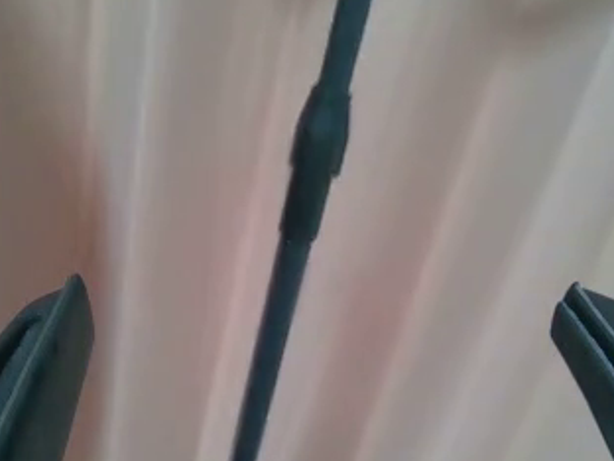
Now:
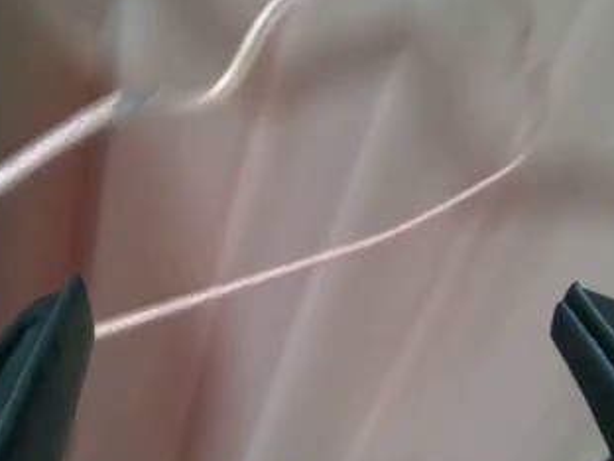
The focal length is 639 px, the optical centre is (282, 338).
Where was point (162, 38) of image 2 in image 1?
out of view
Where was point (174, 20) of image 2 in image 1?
out of view
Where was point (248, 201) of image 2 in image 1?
[73, 5]
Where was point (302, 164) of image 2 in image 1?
out of view
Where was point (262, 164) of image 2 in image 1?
out of view
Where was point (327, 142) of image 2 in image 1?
out of view
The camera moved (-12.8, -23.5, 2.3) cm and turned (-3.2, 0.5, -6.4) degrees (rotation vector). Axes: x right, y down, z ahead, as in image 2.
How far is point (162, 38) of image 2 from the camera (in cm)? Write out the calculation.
In image 1: out of view, so can't triangulate
Depth by eye: about 45.8 cm
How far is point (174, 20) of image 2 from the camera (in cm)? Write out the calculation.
In image 1: out of view, so can't triangulate
Depth by eye: about 44.8 cm
